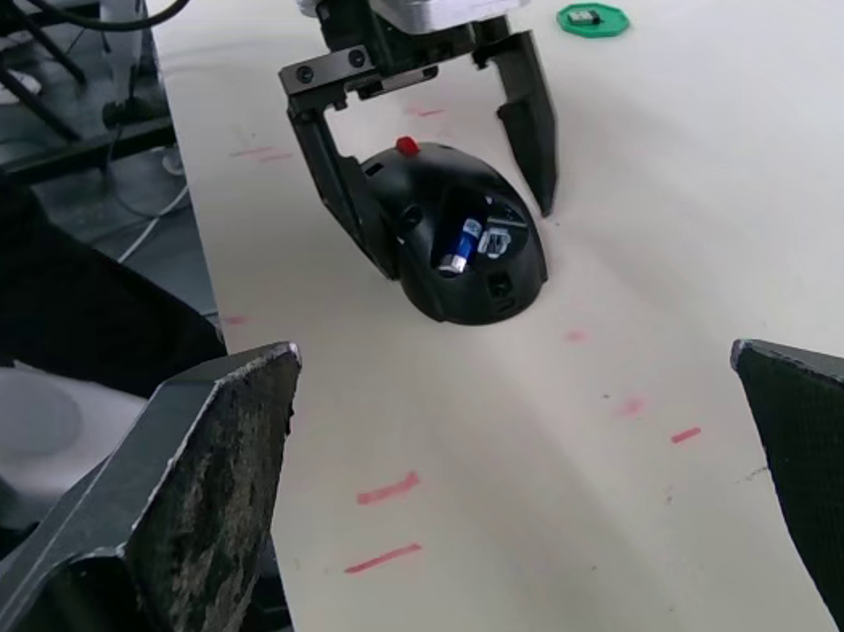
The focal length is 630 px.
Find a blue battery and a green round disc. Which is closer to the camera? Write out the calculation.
Blue battery: at (454, 262), depth ≈ 23.6 cm
Green round disc: at (587, 20), depth ≈ 41.5 cm
Comparison: 23.6 < 41.5
Closer to the camera: blue battery
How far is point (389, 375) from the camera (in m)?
0.226
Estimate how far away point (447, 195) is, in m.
0.249
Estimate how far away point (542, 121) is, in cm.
26.0
